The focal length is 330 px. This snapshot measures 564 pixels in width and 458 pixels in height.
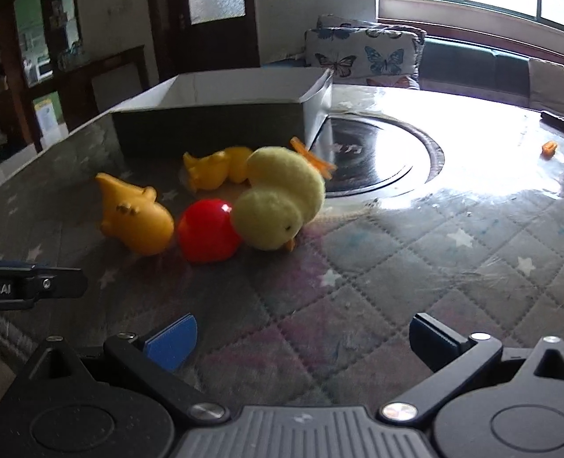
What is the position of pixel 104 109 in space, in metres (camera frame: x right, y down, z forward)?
(-1.646, -1.098, 2.573)

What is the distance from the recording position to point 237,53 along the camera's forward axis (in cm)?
220.5

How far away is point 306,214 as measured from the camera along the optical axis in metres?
0.236

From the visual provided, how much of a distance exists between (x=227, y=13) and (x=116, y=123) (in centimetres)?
233.5

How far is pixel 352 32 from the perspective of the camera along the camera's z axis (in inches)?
58.20

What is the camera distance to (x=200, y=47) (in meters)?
2.246

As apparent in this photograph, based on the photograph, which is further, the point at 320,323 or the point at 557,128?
the point at 557,128

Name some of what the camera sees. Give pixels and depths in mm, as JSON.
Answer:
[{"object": "red ball", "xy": [208, 230], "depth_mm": 239}, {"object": "smaller orange toy", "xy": [214, 166], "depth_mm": 305}, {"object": "large orange rubber toy", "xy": [135, 218], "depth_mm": 219}, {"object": "fuzzy yellow plush duck", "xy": [280, 195], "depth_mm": 225}, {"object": "dark round disc", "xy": [373, 152], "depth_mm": 380}]

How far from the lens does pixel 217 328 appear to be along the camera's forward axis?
19.4 cm

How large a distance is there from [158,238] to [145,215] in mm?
20

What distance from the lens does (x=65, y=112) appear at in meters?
2.636

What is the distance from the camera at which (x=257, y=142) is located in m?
0.367

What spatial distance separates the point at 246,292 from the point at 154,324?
2.62 inches

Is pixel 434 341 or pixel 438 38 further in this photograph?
pixel 438 38

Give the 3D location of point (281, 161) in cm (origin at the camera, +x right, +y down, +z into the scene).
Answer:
(0.0, -4.9, 23.6)

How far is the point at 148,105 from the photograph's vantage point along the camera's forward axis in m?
0.474

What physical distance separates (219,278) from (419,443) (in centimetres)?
19.7

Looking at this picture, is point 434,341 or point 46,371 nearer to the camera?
point 46,371
